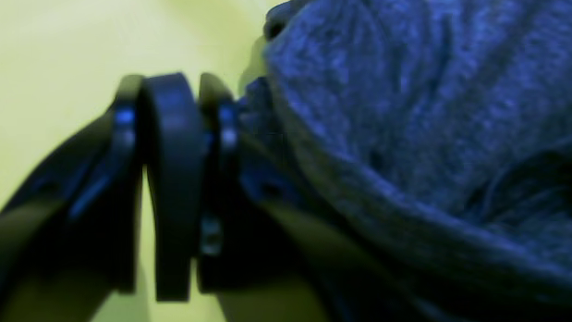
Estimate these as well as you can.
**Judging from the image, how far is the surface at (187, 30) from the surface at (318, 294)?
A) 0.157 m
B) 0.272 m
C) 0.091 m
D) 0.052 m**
A

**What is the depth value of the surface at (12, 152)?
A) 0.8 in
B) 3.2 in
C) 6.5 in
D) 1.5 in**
C

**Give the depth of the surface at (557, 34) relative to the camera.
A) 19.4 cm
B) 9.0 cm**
A

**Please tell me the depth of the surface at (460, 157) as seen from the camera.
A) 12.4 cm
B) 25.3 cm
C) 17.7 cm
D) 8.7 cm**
C

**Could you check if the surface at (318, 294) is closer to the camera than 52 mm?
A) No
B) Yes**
A

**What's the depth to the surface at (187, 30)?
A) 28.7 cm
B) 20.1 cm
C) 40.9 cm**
B

